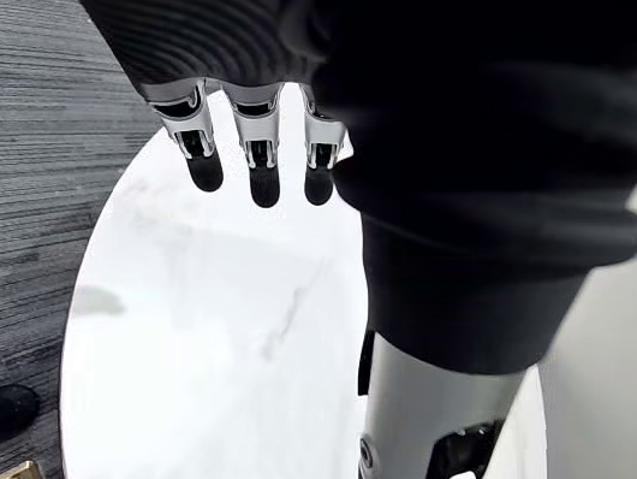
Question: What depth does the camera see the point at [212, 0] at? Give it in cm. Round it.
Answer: around 6 cm

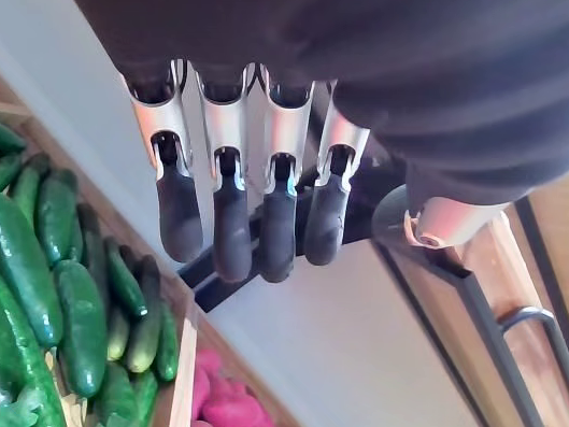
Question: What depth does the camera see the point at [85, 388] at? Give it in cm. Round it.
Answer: around 30 cm

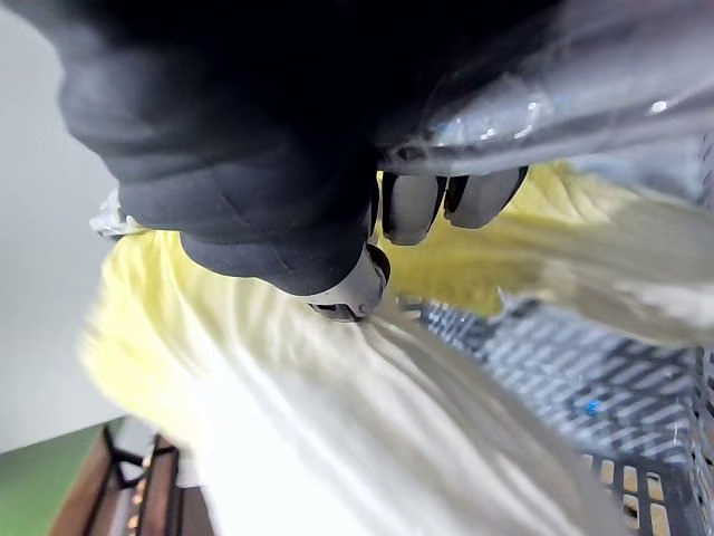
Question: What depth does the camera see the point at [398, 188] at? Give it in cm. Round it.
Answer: around 8 cm

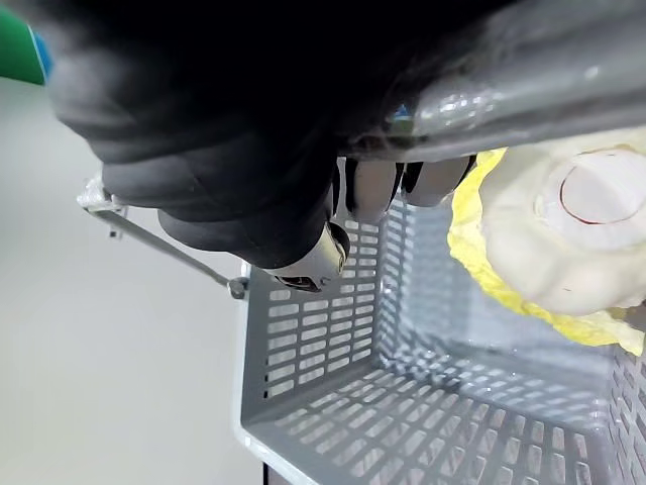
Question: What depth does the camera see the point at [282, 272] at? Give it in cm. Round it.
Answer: around 9 cm

